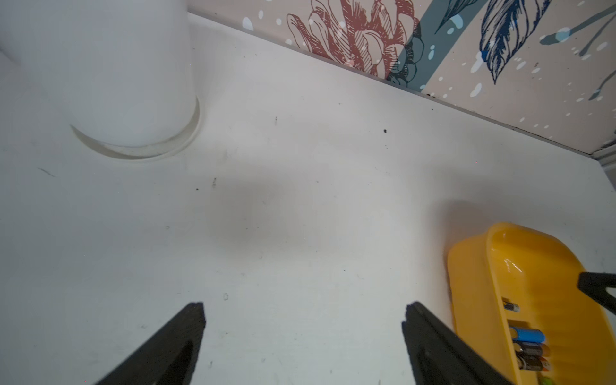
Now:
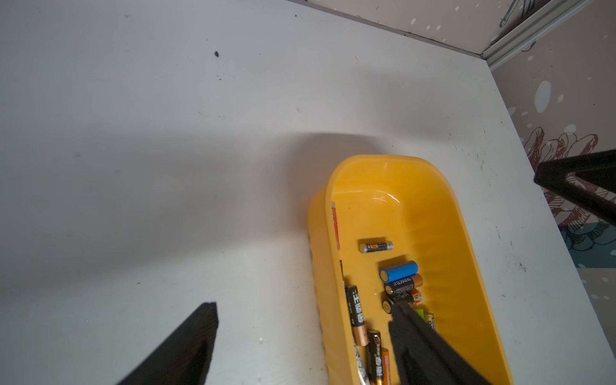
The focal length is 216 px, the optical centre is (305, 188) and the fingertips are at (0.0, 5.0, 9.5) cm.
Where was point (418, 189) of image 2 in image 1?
[545, 266]
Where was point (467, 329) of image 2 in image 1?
out of view
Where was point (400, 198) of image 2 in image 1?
[523, 269]
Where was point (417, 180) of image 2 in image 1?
[546, 258]
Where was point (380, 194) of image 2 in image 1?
[507, 261]
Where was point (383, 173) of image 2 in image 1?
[515, 242]
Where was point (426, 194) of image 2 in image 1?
[554, 272]
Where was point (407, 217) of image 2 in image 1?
[529, 288]
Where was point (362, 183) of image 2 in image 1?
[496, 246]
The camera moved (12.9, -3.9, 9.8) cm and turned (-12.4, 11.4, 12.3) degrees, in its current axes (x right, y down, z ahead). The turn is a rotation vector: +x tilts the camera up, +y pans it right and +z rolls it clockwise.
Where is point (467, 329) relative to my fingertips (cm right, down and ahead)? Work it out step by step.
Match in image 1: out of view, so can't triangulate
Depth by eye ≈ 20.9 cm
Right of the camera ≈ 15.8 cm
Down from the camera ≈ 12.8 cm
From the fingertips = (right, down, depth) - fingertips = (15.8, 12.8, 20.9) - (0.0, 5.0, 9.5) = (15.8, 7.8, 11.4) cm
Would closing now pinch that exact spot? no
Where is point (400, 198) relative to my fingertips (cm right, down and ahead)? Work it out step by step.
Match in image 1: (523, 269)
Lens distortion: small
Corrected for the turn = (523, 269) rotated by (12.4, -11.4, -12.3) degrees = (450, 176)
Parallax in x = 450 - 400 = 50 px
Pixels from centre = 450 - 305 = 145 px
Depth = (focal length × move right - pixels from centre × move ahead) / parallax = (216 × 12.9 - 145 × 9.8) / 50 = (2786.4 - 1421) / 50 = 1365.4 / 50 = 27.3 cm
Right of the camera = (x - centre x) × depth / focal length = (400 - 305) × 27.3 / 216 = 12.0 cm
Down from the camera = (y - centre y) × depth / focal length = (198 - 188) × 27.3 / 216 = 1.3 cm
From the fingertips = (right, down, depth) - fingertips = (12.0, 1.3, 27.3) - (0.0, 5.0, 9.5) = (12.0, -3.7, 17.8) cm
Would closing now pinch that exact spot? no
